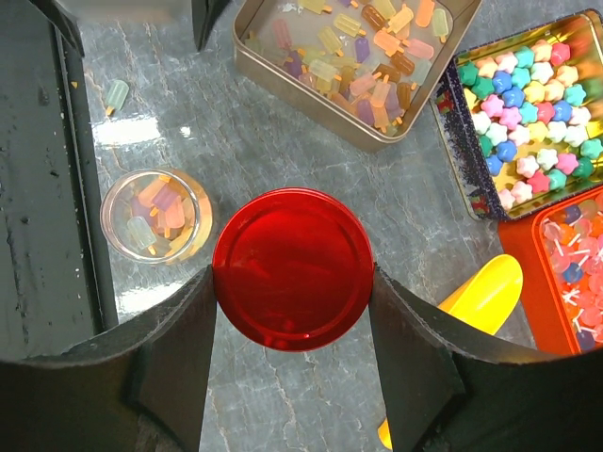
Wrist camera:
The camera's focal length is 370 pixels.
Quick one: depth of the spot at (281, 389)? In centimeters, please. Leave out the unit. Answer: 38.0
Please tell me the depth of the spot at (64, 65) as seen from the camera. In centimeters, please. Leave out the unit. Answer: 34.9
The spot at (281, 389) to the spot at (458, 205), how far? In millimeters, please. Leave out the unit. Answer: 273
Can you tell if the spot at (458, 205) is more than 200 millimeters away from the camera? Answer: Yes.
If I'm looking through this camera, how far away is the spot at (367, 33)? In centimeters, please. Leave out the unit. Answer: 38.2
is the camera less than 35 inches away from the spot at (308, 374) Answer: Yes.
